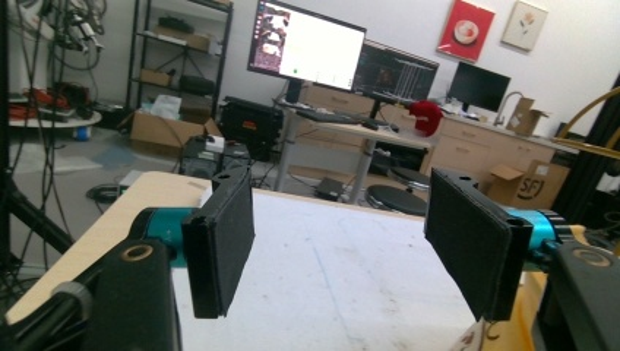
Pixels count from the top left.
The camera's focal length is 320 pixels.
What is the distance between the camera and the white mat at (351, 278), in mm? 317 mm.
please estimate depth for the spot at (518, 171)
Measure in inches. 112.5 in.
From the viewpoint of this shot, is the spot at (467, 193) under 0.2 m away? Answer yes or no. Yes.
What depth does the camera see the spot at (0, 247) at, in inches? 39.2 in.
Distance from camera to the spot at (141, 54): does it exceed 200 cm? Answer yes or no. Yes.
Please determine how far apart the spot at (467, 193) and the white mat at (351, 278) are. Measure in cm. 25.3 cm.
